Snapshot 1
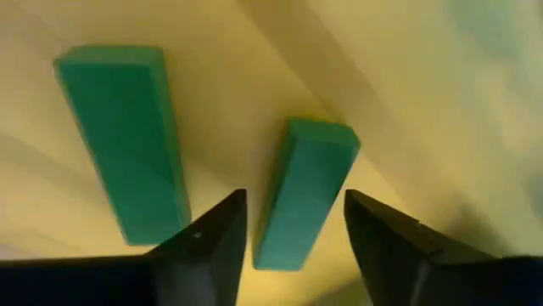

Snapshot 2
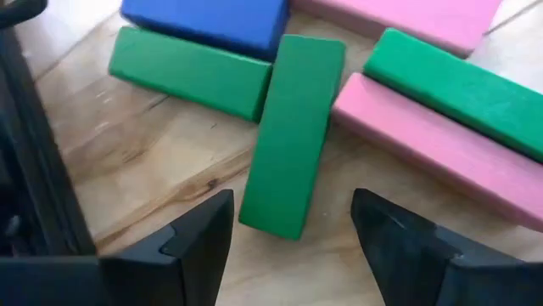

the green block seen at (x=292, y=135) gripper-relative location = 0.1 in left, 1.1 in up, 0.2 in back.
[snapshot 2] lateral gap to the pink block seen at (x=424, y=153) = 1.4 in right.
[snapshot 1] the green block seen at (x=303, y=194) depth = 4.3 in.
